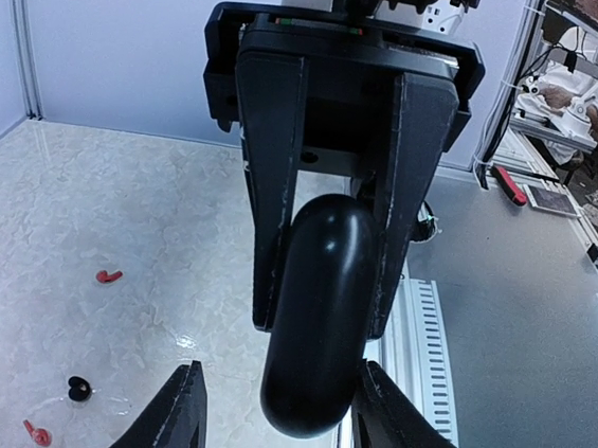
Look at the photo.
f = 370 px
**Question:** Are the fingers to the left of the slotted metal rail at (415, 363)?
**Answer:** yes

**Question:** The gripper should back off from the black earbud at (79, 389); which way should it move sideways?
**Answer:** right

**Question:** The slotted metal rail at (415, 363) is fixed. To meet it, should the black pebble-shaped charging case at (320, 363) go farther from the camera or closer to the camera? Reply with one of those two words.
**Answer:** farther

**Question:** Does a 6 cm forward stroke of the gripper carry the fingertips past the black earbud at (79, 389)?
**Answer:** no

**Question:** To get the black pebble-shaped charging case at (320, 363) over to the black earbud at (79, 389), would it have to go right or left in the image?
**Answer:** left

